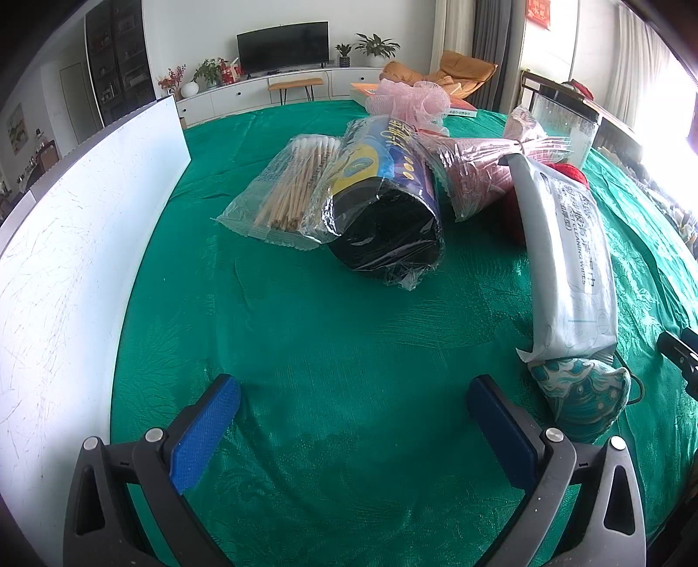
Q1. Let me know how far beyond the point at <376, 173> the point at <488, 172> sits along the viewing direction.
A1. ~2.3 cm

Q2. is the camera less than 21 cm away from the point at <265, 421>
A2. yes

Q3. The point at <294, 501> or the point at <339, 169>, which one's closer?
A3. the point at <294, 501>

